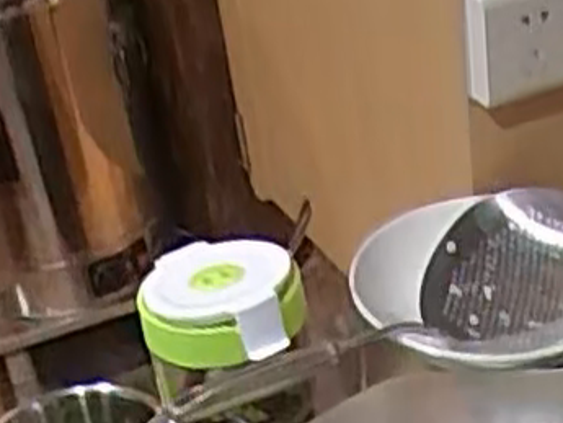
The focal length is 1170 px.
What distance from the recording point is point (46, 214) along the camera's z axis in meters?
1.759

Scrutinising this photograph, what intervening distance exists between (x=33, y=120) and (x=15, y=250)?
204 millimetres

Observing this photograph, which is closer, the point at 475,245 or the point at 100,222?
the point at 475,245

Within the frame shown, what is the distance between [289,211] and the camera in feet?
6.269

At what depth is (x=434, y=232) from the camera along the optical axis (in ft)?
3.040

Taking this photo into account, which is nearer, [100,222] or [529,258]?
[529,258]

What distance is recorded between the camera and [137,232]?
75.95 inches

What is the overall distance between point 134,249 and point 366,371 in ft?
3.774

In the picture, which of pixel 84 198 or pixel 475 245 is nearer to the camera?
pixel 475 245

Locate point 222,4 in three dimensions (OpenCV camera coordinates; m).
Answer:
(-0.081, -0.289, 1.662)

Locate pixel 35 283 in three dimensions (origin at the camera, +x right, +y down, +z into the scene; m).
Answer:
(-0.377, 0.111, 1.827)

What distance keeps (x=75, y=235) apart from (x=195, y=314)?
1081 mm

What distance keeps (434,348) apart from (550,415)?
0.093m

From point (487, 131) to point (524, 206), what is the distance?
0.288 feet

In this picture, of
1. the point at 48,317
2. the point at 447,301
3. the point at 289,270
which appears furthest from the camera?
the point at 48,317

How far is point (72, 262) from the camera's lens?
5.886 feet

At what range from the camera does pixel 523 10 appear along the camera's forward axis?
912 millimetres

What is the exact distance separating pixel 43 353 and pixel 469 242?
4.164 ft

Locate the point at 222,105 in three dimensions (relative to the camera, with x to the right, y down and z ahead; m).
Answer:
(-0.090, -0.164, 1.840)

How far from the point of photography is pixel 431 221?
0.950m

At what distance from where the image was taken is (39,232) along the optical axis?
1.769 meters

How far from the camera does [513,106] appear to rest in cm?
94.7

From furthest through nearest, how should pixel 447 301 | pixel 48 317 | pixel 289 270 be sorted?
1. pixel 48 317
2. pixel 447 301
3. pixel 289 270
